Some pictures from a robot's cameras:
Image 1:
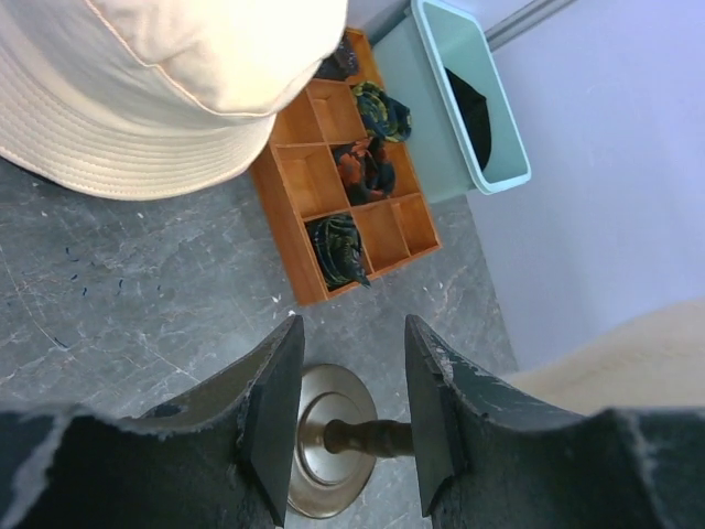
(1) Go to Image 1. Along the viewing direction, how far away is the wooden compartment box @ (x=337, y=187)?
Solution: approx. 20.6 inches
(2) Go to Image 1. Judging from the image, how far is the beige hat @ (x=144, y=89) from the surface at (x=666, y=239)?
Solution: approx. 31.0 inches
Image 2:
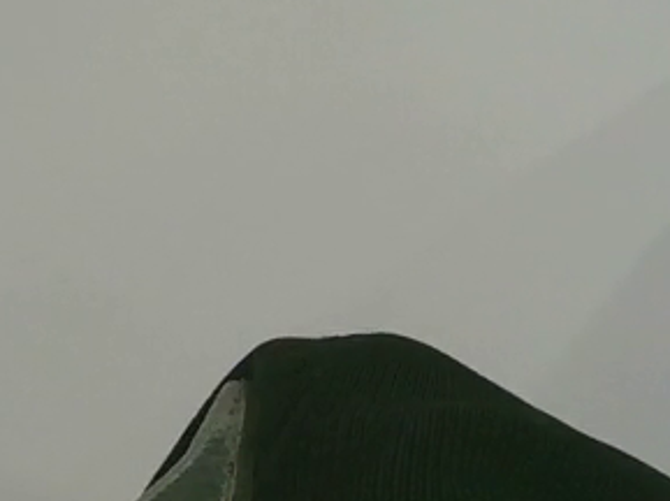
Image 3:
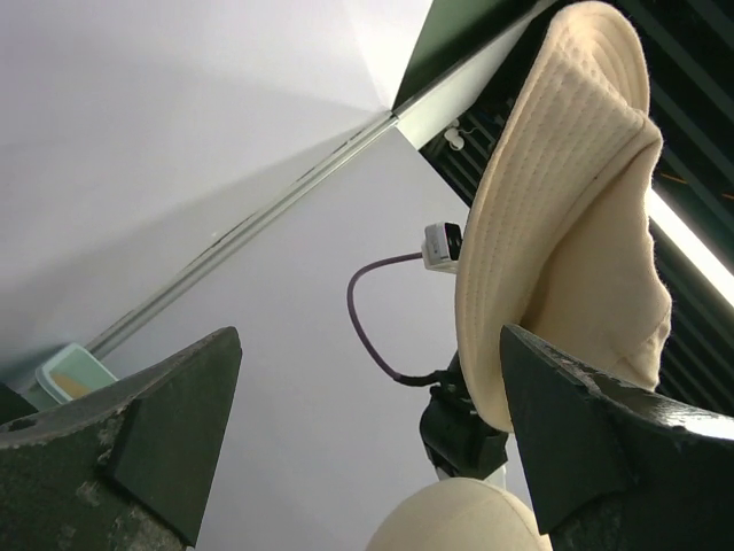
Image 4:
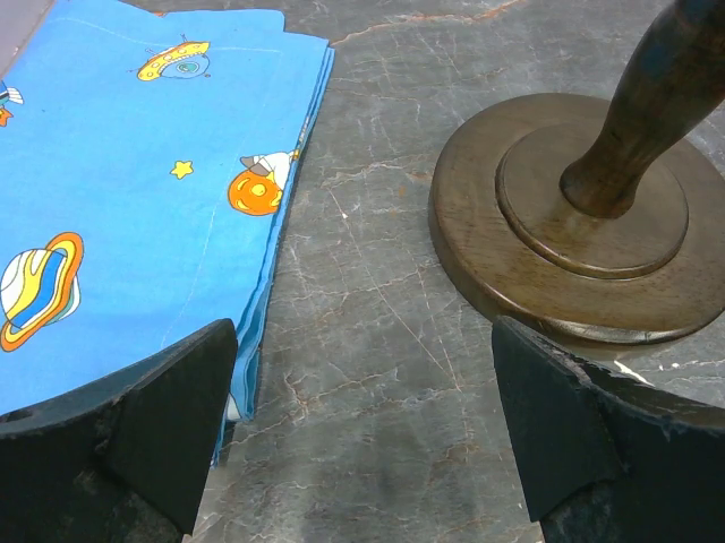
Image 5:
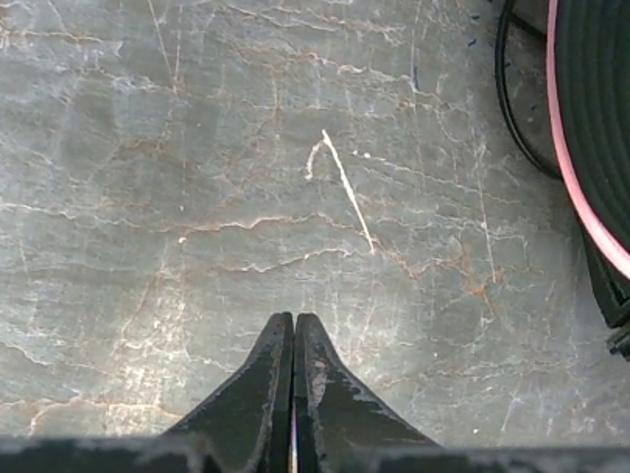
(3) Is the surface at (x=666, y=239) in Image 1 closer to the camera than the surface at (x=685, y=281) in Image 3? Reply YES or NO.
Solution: YES
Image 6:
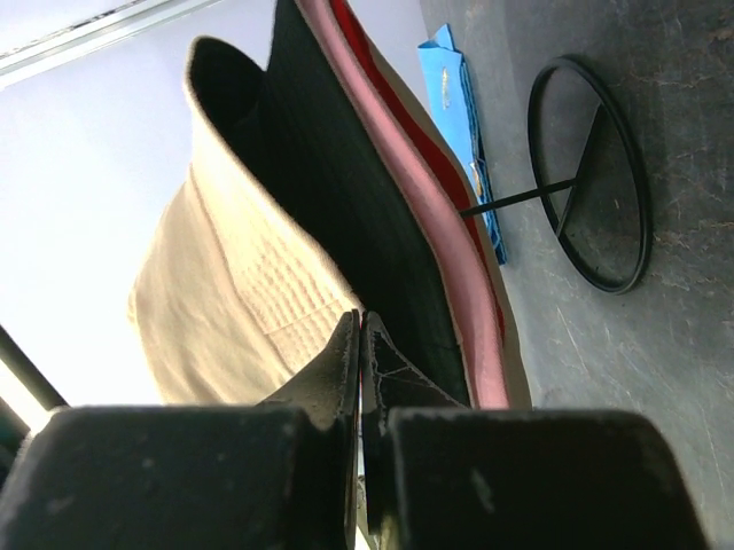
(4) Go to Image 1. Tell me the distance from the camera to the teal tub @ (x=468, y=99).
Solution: approx. 28.6 inches
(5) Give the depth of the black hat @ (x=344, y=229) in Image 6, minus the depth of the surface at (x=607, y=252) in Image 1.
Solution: -23.6 inches
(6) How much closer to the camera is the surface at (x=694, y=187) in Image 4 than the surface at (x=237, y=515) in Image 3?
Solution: 24.6 inches
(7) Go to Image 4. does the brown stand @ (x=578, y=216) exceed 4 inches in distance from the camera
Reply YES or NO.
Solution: YES
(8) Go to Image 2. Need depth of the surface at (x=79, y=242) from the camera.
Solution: approx. 18.0 inches
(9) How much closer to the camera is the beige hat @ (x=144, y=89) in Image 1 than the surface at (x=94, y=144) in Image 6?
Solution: 20.3 inches
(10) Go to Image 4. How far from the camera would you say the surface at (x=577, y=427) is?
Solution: approx. 3.5 inches
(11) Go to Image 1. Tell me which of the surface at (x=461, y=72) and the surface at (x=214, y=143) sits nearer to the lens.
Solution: the surface at (x=214, y=143)
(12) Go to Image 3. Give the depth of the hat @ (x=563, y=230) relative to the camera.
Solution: approx. 9.1 inches
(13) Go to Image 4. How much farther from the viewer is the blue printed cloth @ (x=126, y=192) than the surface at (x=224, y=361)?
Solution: approx. 3.5 inches
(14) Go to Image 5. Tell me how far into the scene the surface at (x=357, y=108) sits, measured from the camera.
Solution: approx. 12.0 inches
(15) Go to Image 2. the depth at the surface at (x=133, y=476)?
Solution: approx. 18.3 inches
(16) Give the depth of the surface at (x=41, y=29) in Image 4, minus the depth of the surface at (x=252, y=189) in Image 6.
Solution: 4.7 inches
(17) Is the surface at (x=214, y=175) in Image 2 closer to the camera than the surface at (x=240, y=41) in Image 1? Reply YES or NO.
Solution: NO
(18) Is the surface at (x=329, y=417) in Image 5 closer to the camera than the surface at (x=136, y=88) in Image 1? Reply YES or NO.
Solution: YES
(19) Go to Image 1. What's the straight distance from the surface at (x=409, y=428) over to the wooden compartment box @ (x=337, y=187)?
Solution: approx. 11.3 inches
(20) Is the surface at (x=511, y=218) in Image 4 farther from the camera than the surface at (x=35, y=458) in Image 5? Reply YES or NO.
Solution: YES
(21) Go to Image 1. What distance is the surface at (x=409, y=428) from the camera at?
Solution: approx. 14.8 inches
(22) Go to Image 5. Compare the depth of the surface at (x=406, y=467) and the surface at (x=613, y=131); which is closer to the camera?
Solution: the surface at (x=406, y=467)
